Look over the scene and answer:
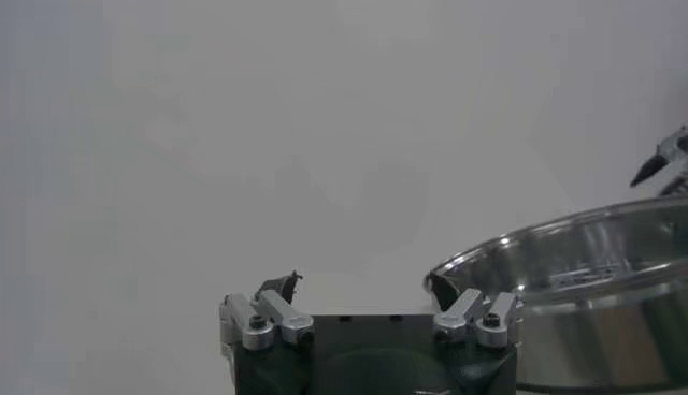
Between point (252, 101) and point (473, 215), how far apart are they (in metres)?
0.469

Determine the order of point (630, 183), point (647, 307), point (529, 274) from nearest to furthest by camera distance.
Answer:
point (647, 307), point (529, 274), point (630, 183)

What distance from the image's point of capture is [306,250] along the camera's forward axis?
0.652 m

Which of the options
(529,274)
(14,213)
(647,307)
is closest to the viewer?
(647,307)

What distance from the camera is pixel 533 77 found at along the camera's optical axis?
709 mm

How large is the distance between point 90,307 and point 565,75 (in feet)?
3.320

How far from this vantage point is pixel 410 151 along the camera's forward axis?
2.212 feet

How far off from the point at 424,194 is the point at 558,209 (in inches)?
10.81

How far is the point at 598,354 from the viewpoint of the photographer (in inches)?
9.14

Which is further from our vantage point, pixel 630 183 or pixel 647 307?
pixel 630 183

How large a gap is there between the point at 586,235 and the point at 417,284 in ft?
0.988

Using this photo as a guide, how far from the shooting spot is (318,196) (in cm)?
65.7

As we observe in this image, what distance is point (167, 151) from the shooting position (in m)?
0.637

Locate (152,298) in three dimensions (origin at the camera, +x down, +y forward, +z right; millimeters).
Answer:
(179, 629, -347)

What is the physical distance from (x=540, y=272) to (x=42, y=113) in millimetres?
844

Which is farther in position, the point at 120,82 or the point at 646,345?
the point at 120,82

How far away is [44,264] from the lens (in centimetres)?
61.5

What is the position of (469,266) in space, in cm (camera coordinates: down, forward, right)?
(8.9, 46.5, 16.3)

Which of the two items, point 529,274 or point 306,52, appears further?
point 306,52

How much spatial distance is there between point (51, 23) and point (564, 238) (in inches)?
35.51

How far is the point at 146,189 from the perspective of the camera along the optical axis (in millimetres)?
632

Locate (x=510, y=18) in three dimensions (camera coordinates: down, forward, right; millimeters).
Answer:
(-366, 711, 333)

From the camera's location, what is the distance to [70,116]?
2.041ft
